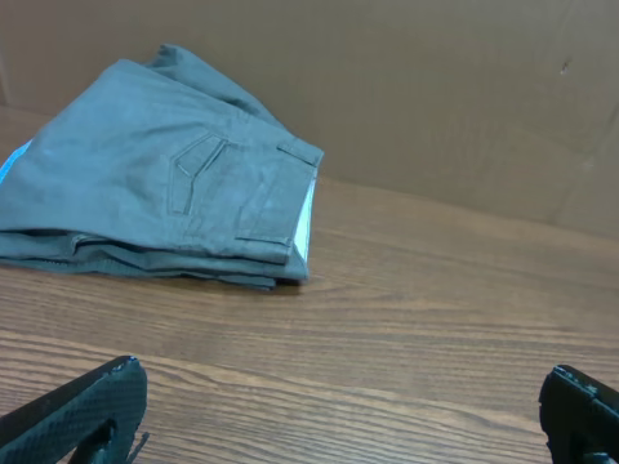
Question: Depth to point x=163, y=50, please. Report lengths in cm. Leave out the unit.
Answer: 51.5

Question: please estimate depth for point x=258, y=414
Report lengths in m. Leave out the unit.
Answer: 0.271

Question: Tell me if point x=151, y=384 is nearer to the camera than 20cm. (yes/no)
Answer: No

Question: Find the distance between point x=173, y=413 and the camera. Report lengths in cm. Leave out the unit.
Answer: 26.3

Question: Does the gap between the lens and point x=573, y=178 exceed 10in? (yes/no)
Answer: Yes

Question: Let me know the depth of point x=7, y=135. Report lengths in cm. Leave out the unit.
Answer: 53.3

